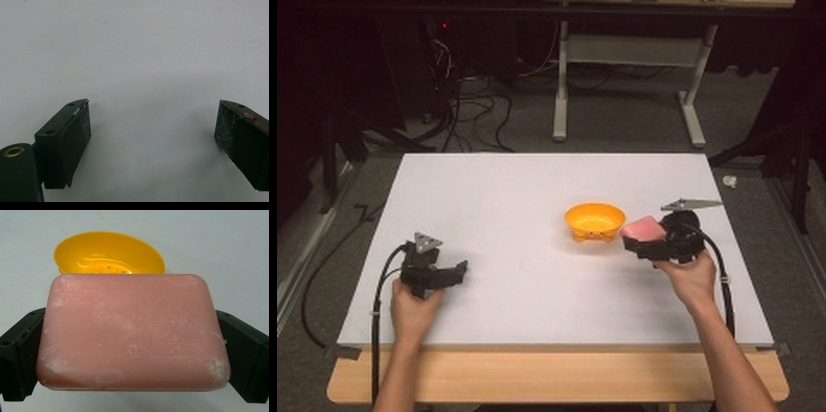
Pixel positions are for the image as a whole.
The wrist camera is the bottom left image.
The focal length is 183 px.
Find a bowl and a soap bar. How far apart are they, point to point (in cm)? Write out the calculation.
Bowl: pixel (109, 251), depth ~ 21.8 cm
Soap bar: pixel (131, 332), depth ~ 6.8 cm
Difference across the image ~ 7.9 cm
Depth difference = 21.8 - 6.8 = 15.0 cm
Straight-line distance = sqrt(difference across the image**2 + depth difference**2) = sqrt(7.9**2 + 15.0**2) = 17.0 cm
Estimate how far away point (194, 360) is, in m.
0.062
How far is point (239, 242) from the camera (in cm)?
23.9
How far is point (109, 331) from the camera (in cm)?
6.8
